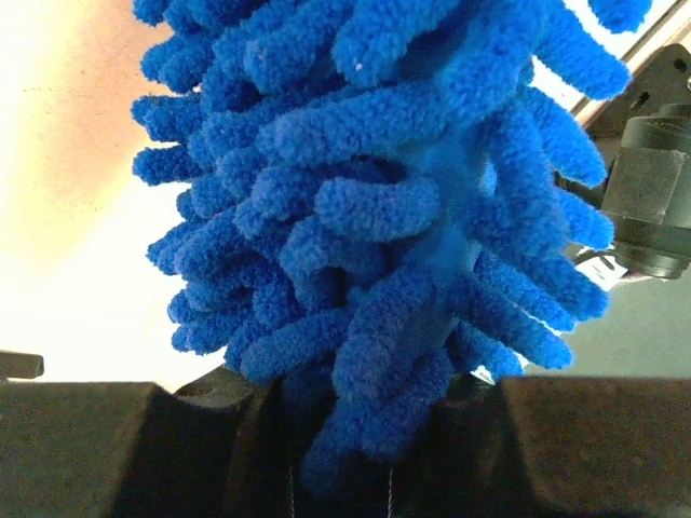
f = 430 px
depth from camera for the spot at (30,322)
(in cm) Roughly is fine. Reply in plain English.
The depth is 37 cm.

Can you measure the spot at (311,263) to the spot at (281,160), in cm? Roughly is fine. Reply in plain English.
Looks like 2 cm.

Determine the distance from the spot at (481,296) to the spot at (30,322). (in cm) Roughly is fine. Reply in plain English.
Somewhere around 42 cm.

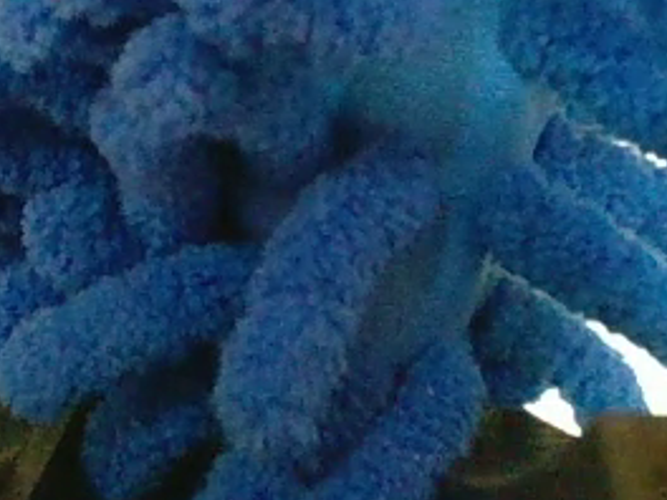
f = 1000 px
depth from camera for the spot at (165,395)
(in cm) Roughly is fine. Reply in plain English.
The depth is 9 cm.

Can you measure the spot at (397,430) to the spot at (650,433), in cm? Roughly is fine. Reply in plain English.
Looks like 4 cm.

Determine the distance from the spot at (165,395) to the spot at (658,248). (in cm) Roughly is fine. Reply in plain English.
Somewhere around 5 cm.

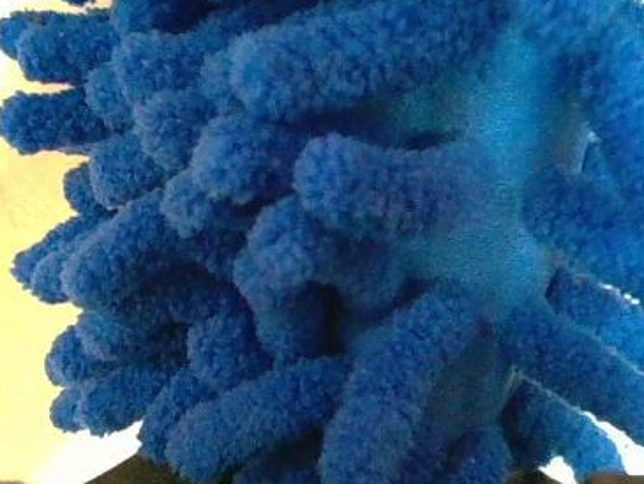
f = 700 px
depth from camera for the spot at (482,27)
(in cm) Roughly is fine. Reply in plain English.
The depth is 7 cm.

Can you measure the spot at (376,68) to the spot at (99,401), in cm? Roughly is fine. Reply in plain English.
Looks like 6 cm.

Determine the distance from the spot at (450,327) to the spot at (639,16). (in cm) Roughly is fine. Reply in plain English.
Somewhere around 5 cm.

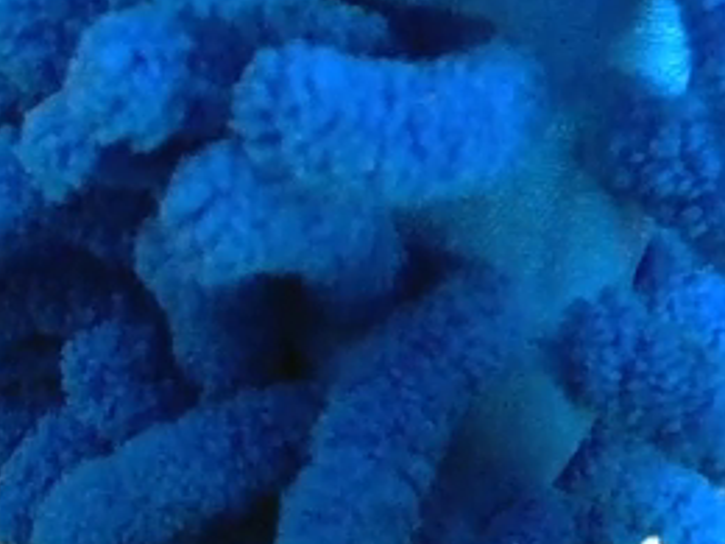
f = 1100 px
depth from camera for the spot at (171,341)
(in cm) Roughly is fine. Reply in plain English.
The depth is 8 cm.

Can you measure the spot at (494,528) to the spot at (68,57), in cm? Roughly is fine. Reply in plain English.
Looks like 5 cm.

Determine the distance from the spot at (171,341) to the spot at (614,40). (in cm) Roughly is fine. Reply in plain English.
Somewhere around 4 cm.

